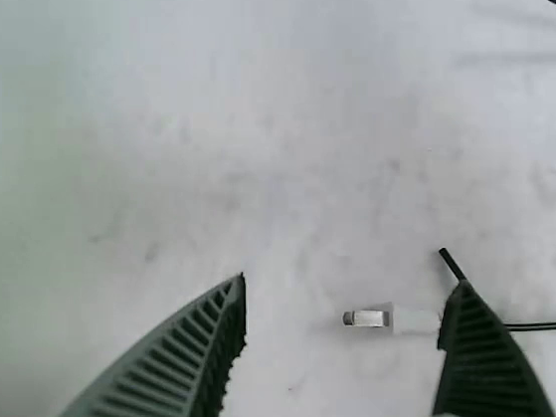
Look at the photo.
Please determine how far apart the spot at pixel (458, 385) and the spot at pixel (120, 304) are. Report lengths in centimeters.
15.3 centimeters
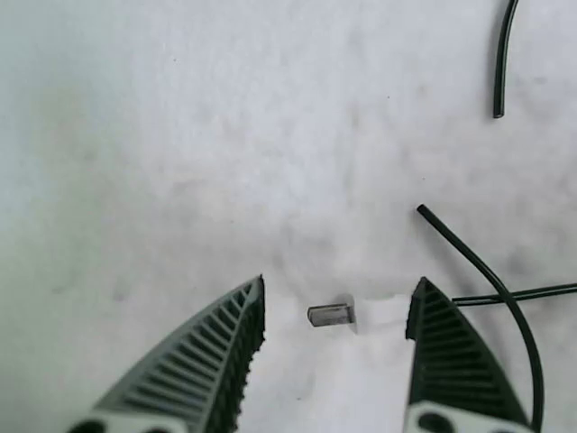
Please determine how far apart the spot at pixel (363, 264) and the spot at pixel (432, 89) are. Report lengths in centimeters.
7.6 centimeters
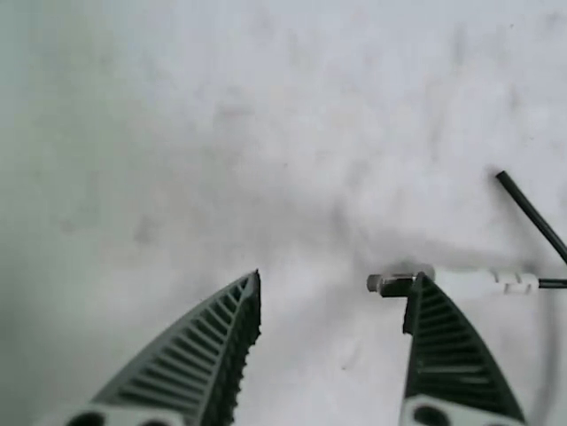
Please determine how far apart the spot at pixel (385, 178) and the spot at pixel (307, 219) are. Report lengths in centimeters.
3.0 centimeters
